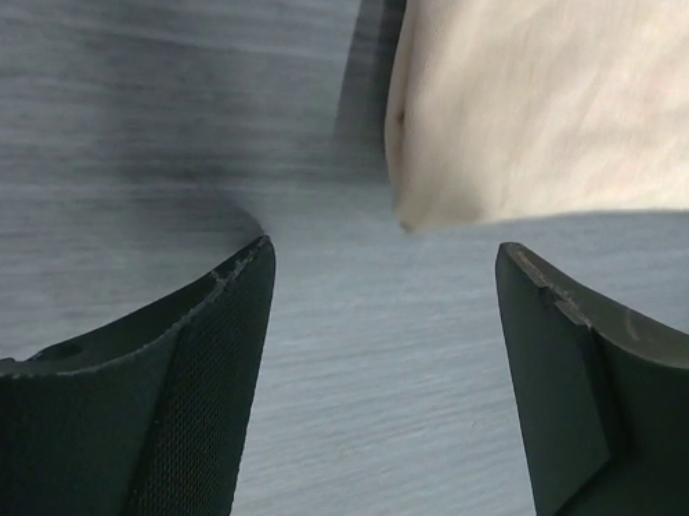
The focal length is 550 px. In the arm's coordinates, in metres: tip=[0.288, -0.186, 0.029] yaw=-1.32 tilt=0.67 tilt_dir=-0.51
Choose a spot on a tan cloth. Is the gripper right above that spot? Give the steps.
Tan cloth: at (623, 38)
Where the gripper would land: (360, 226)
Gap right in the picture ≈ 0.076 m
Gap up in the picture ≈ 0.053 m
Picture right, in the arm's axes = (cos(yaw), sin(yaw)) = (cos(-1.32), sin(-1.32)) = (0.248, -0.969)
Picture up, in the arm's axes = (-sin(yaw), cos(yaw)) = (0.969, 0.248)
Move = gap right · picture right + gap up · picture up = 0.076 · (0.248, -0.969) + 0.053 · (0.969, 0.248) = (0.070, -0.060) m
New position = tip + move = (0.288, -0.186) + (0.070, -0.060) = (0.358, -0.246) m
Distance to move = √(0.070² + (-0.060)²) = 0.092 m
Lined up (within 0.02 m)? 0.092 ≥ 0.02, so no
